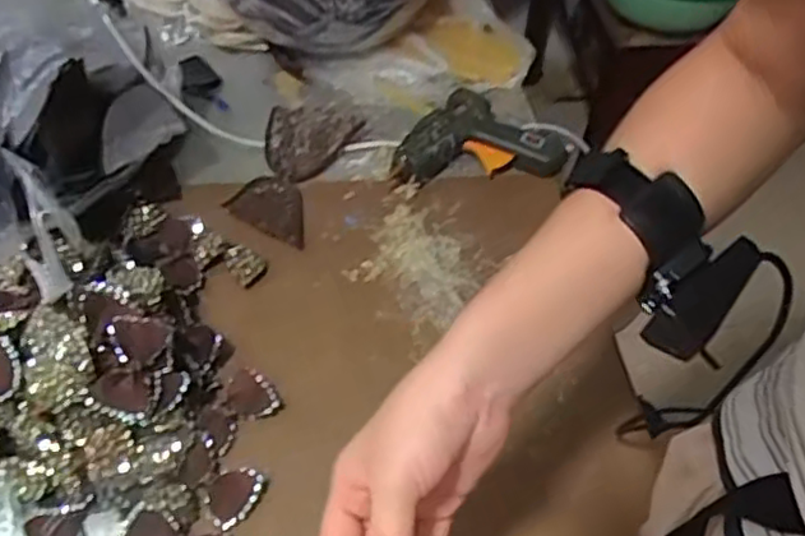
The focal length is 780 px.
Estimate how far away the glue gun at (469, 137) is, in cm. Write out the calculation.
Edge pixels: (391, 159), (570, 146)
True size ≈ 21.4 cm
Size in pixels = sqrt((570 - 391)^2 + (159 - 146)^2) = 179 px
Depth = focal length * true size / size in pixels = 780 * 21.4 / 179 = 93.3 cm
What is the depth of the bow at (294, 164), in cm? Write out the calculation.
Edge pixels: (335, 103), (268, 237)
True size ≈ 17.4 cm
Size in pixels = sqrt((335 - 268)^2 + (237 - 103)^2) = 150 px
Depth = focal length * true size / size in pixels = 780 * 17.4 / 150 = 90.5 cm
